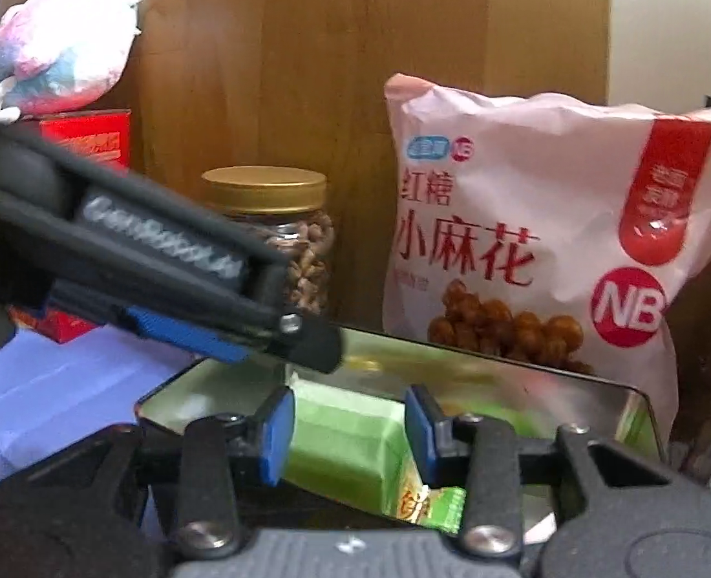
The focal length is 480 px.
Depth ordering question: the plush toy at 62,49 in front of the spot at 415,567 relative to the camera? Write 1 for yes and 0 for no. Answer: 0
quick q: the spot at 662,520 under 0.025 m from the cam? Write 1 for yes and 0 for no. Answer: 0
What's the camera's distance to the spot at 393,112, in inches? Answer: I'd say 12.6 in.
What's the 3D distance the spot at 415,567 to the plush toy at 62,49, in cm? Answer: Straight line: 41.6 cm.
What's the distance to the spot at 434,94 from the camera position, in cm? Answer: I'd say 29.9 cm.
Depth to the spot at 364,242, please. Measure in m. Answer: Estimated at 0.375 m.
